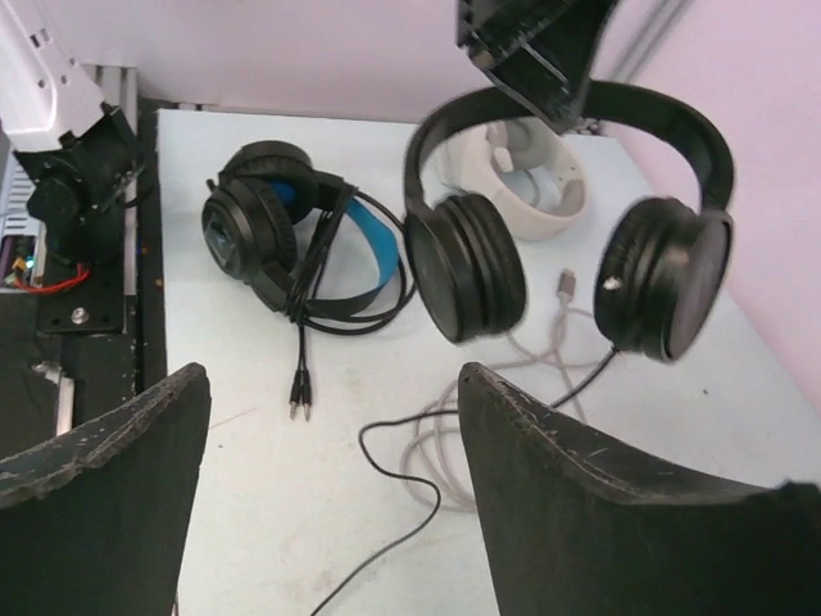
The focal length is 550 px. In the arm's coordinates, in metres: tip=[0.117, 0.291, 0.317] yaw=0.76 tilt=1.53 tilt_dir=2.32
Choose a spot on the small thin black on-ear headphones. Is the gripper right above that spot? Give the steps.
Small thin black on-ear headphones: at (667, 250)
Going straight down, the gripper lands at: (248, 591)
Error right in the image ~ 0.135 m
Error up in the image ~ 0.071 m
Image right, in the arm's axes = (cos(yaw), sin(yaw)) = (cos(0.76), sin(0.76)) = (0.725, 0.689)
Image up, in the arm's axes = (-sin(yaw), cos(yaw)) = (-0.689, 0.725)
Move = error right * image right + error up * image up = 0.135 * (0.725, 0.689) + 0.071 * (-0.689, 0.725) = (0.049, 0.144) m
New position = tip + move = (0.117, 0.291) + (0.049, 0.144) = (0.166, 0.435) m
Distance to move = sqrt(0.049**2 + 0.144**2) = 0.152 m
Lined up (within 0.02 m)? 0.152 >= 0.02, so no
